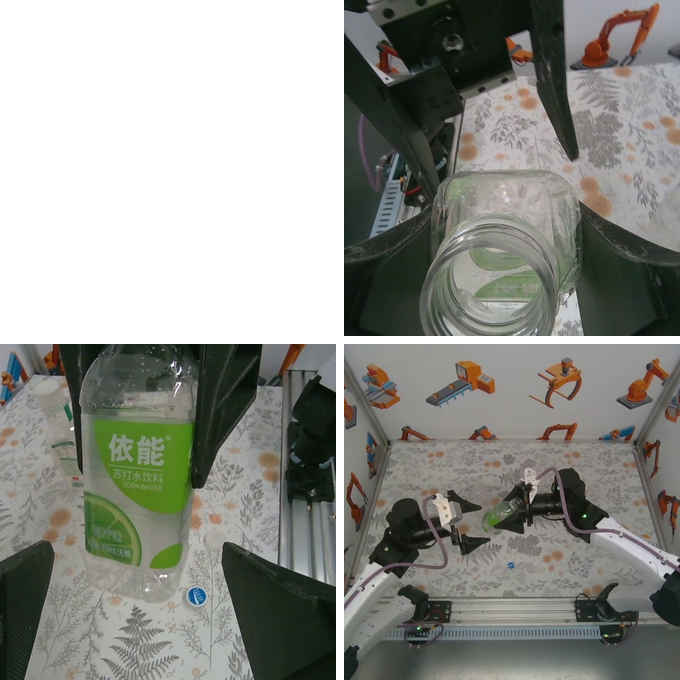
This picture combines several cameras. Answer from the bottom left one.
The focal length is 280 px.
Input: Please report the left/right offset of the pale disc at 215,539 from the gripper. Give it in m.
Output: 0.127m right.
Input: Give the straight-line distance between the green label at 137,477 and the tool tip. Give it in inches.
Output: 1.6in in a straight line.
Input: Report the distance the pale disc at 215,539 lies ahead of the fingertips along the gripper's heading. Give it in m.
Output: About 0.171m.
